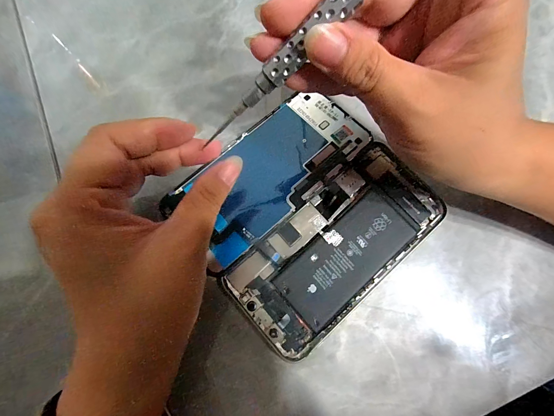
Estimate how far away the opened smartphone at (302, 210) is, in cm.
18.5
